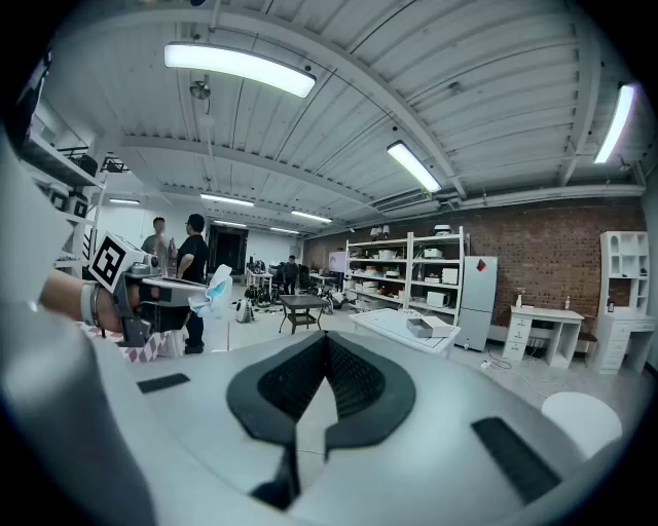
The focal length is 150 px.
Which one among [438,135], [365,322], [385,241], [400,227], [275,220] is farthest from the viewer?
[275,220]

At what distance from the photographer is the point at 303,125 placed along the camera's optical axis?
156.1 cm

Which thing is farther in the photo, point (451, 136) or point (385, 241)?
point (385, 241)

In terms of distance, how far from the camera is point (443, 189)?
8.373 feet

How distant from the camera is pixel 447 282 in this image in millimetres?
2260

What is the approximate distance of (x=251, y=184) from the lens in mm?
3100

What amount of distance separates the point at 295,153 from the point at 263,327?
9.784ft

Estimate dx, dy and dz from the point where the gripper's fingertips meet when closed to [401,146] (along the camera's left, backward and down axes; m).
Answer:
(-0.774, -1.234, -1.234)

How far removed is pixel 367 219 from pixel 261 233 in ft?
12.874

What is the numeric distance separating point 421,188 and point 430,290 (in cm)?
210.0

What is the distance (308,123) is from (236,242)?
17.816 ft

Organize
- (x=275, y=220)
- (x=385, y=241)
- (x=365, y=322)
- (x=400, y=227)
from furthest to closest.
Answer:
(x=275, y=220) → (x=400, y=227) → (x=385, y=241) → (x=365, y=322)

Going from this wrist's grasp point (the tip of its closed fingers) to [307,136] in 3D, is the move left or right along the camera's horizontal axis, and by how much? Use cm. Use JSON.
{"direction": "left", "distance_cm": 26.8}

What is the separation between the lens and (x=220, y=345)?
1715mm

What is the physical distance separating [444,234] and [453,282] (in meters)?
0.829

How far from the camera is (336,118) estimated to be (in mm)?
1432

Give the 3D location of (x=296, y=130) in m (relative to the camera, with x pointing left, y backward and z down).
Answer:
(0.413, -1.652, -1.644)

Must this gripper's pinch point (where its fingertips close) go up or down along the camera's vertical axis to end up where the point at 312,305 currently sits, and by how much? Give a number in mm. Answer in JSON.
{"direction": "down", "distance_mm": 634}

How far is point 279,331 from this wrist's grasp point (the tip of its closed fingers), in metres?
2.786

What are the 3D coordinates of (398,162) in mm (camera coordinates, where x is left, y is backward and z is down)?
(-1091, -2088, -1495)

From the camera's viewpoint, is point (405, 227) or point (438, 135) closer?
point (438, 135)

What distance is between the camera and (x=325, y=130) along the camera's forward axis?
5.391 feet

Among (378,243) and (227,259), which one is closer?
(378,243)

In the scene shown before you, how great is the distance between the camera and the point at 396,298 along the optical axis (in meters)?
3.121

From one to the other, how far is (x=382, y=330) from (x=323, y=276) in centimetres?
467.0

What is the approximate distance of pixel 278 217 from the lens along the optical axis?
5.275 metres

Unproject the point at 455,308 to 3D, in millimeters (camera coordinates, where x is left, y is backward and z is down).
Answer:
(-2220, -2193, 884)
